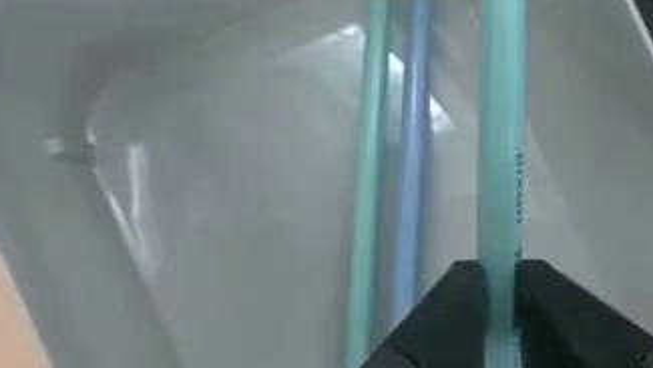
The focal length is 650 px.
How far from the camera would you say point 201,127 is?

20.4 centimetres.

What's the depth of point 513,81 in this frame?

9.3 centimetres.

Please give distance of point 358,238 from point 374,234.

0.5 centimetres.

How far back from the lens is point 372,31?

19.5 centimetres.

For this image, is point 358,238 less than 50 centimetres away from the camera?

Yes.

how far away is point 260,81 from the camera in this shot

20.2 centimetres.

